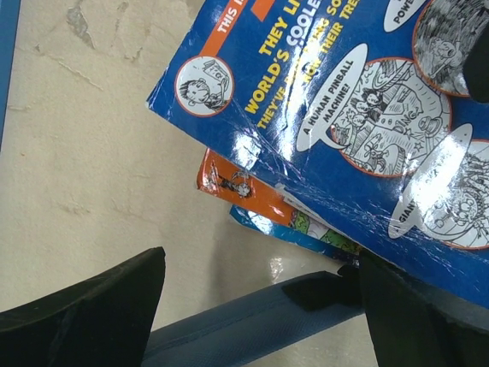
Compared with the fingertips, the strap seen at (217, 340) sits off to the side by 0.7 inches left.
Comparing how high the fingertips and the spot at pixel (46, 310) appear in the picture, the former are higher.
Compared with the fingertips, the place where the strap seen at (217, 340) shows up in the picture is lower.
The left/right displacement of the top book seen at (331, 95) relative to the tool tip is 1.1 inches right.
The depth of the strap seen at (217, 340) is 5.2 inches.
